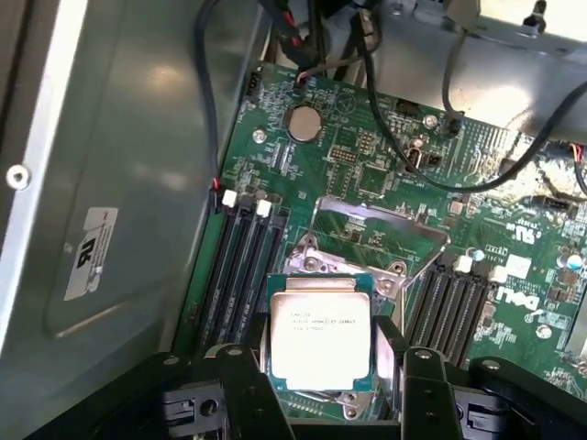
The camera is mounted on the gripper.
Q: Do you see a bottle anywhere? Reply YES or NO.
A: NO.
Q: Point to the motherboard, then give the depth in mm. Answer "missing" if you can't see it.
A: (367, 155), 217 millimetres
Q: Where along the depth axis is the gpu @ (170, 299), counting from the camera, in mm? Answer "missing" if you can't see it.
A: missing
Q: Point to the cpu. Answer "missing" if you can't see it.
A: (319, 335)
